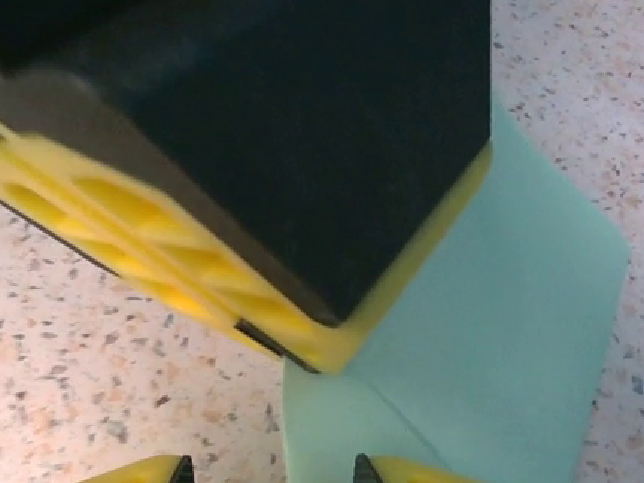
Prompt: depth of the spot at pixel column 637, row 227
(Unit: cm) Tell me briefly.
Response: The distance between the lens and the spot at pixel column 637, row 227 is 18.8 cm.

Prompt: depth of the spot at pixel column 11, row 456
(Unit: cm) Tell me briefly.
Response: The distance between the lens and the spot at pixel column 11, row 456 is 12.2 cm.

Prompt: depth of the spot at pixel column 561, row 26
(Unit: cm) Tell me briefly.
Response: The distance between the lens and the spot at pixel column 561, row 26 is 22.7 cm.

Prompt: depth of the spot at pixel column 88, row 255
(Unit: cm) Tell me briefly.
Response: The distance between the lens and the spot at pixel column 88, row 255 is 8.0 cm.

Prompt: depth of the spot at pixel column 453, row 97
(Unit: cm) Tell me briefly.
Response: The distance between the lens and the spot at pixel column 453, row 97 is 6.9 cm.

Prompt: depth of the spot at pixel column 170, row 407
(Unit: cm) Tell me briefly.
Response: The distance between the lens and the spot at pixel column 170, row 407 is 13.4 cm.

